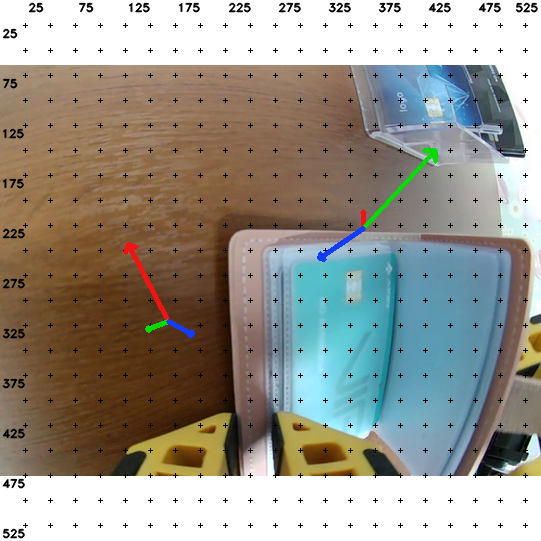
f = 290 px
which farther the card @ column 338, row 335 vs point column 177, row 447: the card @ column 338, row 335
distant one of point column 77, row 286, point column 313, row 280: point column 313, row 280
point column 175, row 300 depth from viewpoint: 0.077 m
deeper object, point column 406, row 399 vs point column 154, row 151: point column 406, row 399
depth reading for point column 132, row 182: 0.068 m
